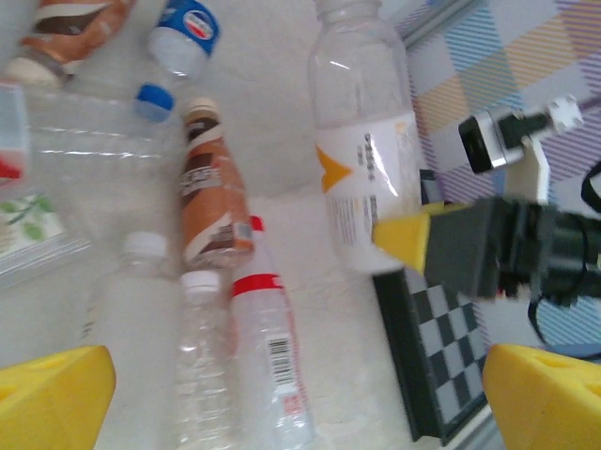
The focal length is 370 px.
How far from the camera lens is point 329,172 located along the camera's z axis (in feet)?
0.791

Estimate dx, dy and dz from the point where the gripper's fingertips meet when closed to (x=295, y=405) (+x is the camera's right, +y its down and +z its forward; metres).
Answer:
(-0.001, 0.105, 0.193)

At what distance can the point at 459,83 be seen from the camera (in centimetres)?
71.9

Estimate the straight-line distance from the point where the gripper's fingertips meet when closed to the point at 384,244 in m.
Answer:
0.154

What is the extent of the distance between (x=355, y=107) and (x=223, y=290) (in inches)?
7.97

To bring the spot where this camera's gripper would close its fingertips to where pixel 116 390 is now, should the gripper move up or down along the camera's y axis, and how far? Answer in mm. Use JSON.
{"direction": "down", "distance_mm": 62}

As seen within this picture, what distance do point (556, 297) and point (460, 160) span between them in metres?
0.535

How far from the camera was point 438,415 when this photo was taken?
43.8cm

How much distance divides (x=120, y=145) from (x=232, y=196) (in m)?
0.108

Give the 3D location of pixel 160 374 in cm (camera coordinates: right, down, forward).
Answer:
(-8.7, 9.6, 23.6)

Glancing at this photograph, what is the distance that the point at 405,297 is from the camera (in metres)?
0.461

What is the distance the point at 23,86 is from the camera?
0.259 meters

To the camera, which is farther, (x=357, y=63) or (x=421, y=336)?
(x=421, y=336)

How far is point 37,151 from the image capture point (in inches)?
8.78

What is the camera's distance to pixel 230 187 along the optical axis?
30.7 cm

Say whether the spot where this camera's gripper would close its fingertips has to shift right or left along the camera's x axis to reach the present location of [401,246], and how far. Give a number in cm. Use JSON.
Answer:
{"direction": "right", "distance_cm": 6.4}

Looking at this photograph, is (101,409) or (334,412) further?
(334,412)

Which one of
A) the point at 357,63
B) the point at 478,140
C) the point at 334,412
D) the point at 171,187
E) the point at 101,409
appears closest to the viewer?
the point at 101,409

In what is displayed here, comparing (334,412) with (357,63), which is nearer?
(357,63)

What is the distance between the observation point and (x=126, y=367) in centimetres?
22.4

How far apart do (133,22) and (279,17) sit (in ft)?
0.751

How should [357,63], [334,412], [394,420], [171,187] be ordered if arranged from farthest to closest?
[394,420] > [334,412] > [171,187] > [357,63]

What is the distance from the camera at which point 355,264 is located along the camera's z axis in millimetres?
250

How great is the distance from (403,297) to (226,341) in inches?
9.37

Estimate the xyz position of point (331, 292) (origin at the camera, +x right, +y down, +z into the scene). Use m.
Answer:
(0.043, 0.079, 0.435)

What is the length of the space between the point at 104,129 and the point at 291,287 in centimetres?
23.3

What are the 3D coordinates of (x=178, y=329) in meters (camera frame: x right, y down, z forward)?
(-0.082, 0.073, 0.258)
